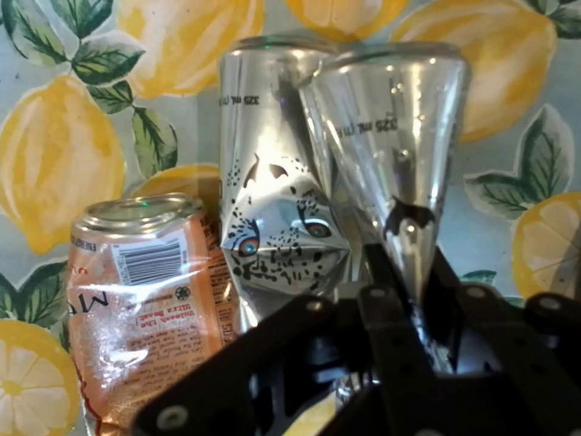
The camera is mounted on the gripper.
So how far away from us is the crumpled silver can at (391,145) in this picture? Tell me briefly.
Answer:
Maybe 142 millimeters.
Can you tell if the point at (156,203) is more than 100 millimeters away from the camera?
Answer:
yes
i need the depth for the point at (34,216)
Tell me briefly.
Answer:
I'd estimate 250 millimeters.
